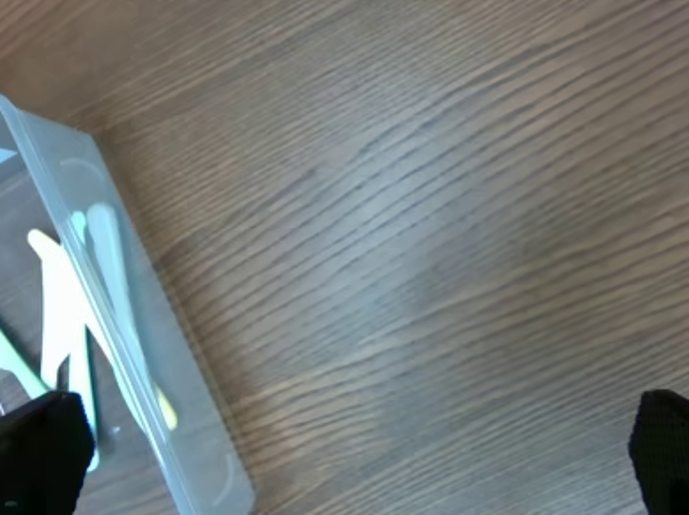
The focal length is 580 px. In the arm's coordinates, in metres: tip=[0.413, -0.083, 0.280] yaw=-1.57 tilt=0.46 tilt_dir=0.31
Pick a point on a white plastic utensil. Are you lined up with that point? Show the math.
White plastic utensil: at (0, 354)
Going straight down, the gripper lands at: (420, 259)
Error right in the image ≈ -0.311 m
Error up in the image ≈ -0.077 m
Image right, in the arm's axes = (cos(yaw), sin(yaw)) = (cos(-1.57), sin(-1.57)) = (0.001, -1.000)
Image up, in the arm's axes = (-sin(yaw), cos(yaw)) = (1.000, 0.001)
Move = error right × image right + error up × image up = -0.311 × (0.001, -1.000) + (-0.077) × (1.000, 0.001) = (-0.077, 0.311) m
Goal = tip + move = (0.413, -0.083) + (-0.077, 0.311) = (0.336, 0.228) m
Distance to move = √((-0.077)² + 0.311²) = 0.320 m
Lined up (within 0.02 m)? 0.320 ≥ 0.02, so no
